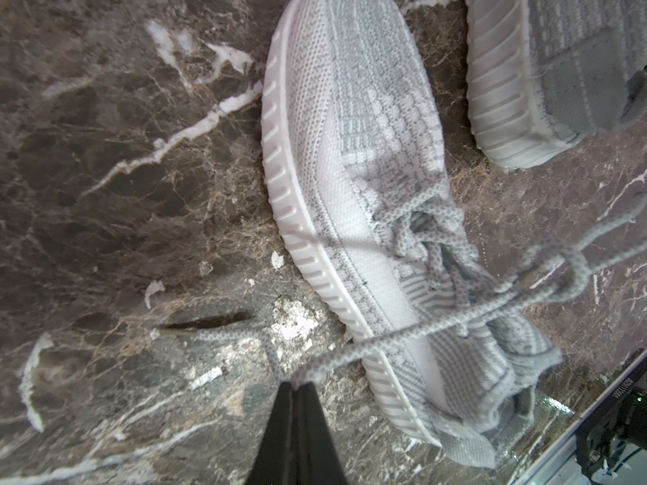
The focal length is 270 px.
Camera-to-spot at pixel [203, 357] range in cm?
about 13.2 centimeters
How distant is the spot at pixel [124, 264] from the spot at pixel [121, 186] in cm?
about 3.1 centimeters
In this image, which is closer: the spot at pixel [256, 190] or the spot at pixel [416, 17]?
the spot at pixel [256, 190]
What's the camera's distance to the spot at pixel [231, 259] in cm?
about 13.2 centimeters
How much distance lies between the spot at pixel [256, 190] and the spot at pixel [76, 72], point to point in cm?
about 8.1 centimeters
What's the distance to the spot at pixel [121, 186] from the camera position in cm?
about 10.6 centimeters
